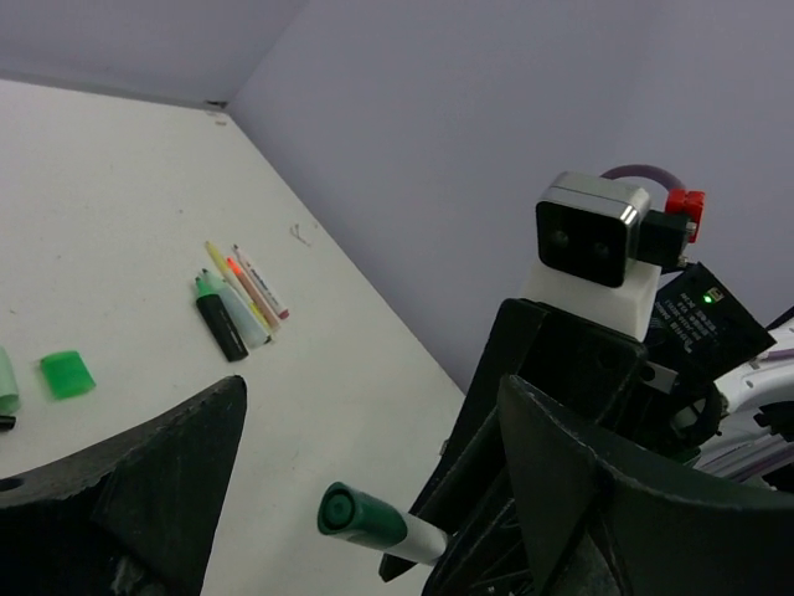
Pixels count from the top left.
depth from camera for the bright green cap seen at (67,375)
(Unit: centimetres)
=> Its depth is about 34.0 cm.
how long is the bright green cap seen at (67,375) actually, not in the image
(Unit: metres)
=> My estimate is 0.034 m.
